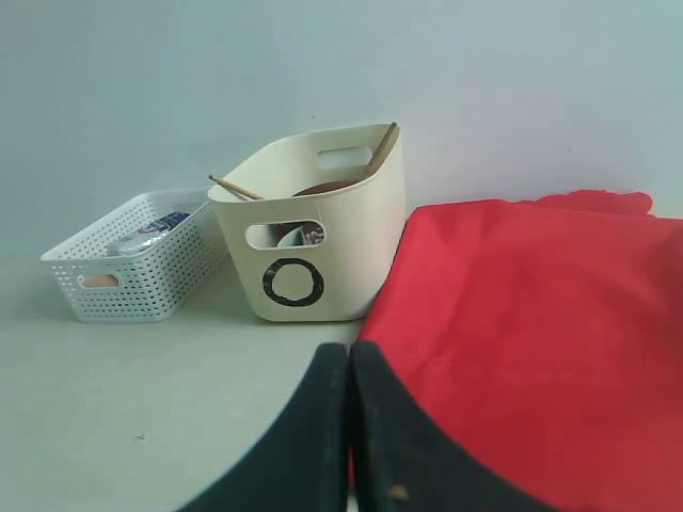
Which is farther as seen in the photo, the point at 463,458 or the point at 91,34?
the point at 91,34

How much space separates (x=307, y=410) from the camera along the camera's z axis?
8.6 cm

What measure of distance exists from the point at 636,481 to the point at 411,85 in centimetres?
44.0

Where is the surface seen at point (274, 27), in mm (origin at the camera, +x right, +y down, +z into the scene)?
(-75, -236, 606)

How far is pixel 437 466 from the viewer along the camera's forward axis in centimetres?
7.0

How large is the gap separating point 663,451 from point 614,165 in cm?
36.3

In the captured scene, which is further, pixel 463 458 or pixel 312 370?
pixel 312 370

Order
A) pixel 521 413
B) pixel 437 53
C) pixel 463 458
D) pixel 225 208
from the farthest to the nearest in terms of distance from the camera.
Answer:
pixel 437 53, pixel 225 208, pixel 521 413, pixel 463 458

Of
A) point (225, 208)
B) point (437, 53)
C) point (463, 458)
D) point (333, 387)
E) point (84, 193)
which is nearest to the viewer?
point (463, 458)

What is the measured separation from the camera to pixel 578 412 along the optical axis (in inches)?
13.72

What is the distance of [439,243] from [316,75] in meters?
0.245

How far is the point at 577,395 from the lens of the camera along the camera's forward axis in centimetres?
36.2

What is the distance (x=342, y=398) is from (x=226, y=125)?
62.9 centimetres

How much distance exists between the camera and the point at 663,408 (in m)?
0.345

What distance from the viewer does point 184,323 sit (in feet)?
1.855

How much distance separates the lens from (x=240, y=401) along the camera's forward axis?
0.436m

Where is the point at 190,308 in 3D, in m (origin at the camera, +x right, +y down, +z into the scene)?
(-0.168, 0.085, 0.591)

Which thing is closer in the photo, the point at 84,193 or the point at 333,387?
the point at 333,387

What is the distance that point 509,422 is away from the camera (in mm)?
346

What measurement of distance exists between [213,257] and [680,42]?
56.1 cm

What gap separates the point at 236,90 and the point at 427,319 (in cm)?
37.7

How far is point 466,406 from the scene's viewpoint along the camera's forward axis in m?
0.366

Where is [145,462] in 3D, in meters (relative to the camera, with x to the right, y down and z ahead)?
(-0.144, 0.170, 0.395)
